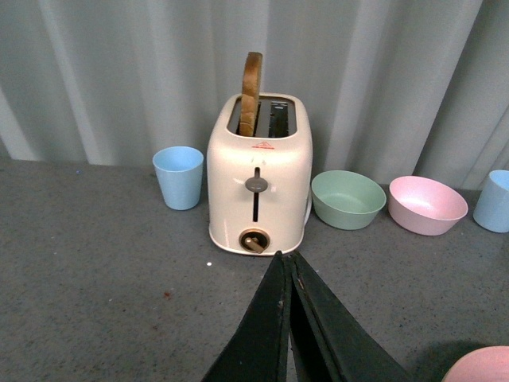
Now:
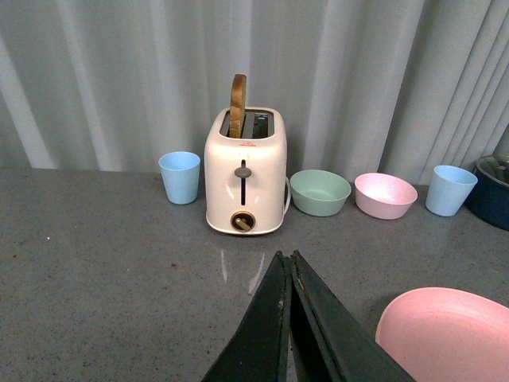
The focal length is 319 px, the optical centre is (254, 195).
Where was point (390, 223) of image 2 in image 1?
[431, 240]
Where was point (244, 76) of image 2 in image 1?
[260, 55]
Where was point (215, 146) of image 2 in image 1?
[221, 148]
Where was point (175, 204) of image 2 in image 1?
[173, 209]
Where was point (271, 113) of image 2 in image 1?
[292, 102]
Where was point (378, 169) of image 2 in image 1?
[415, 169]
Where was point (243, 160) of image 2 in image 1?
[257, 167]
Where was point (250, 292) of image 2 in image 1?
hidden
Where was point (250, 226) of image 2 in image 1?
[262, 246]
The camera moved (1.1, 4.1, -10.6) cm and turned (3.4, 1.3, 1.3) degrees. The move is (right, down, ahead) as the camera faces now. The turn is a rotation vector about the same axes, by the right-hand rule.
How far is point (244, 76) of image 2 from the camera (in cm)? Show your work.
Same point in image 1: (260, 55)
Lens distortion: small
Without the rotation = (260, 55) rotated by (-3.4, -1.3, -1.3) degrees = (250, 77)
Shift in x = 250 - 244 = 6 px, too small to triangulate
Estimated depth ≈ 49.5 cm
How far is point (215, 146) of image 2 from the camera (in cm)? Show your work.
Same point in image 1: (221, 148)
Lens distortion: small
Without the rotation = (221, 148) rotated by (-3.4, -1.3, -1.3) degrees = (213, 168)
Shift in y = 168 - 146 = 22 px
Pixels from centre = 168 - 195 = -27 px
Depth = (focal length · move down - pixels from centre · move ahead) / shift = (319 · 4.1 - (-27) · (-10.6)) / 22 = (1307.9 - 286.2) / 22 = 1021.7 / 22 = 46.4 cm
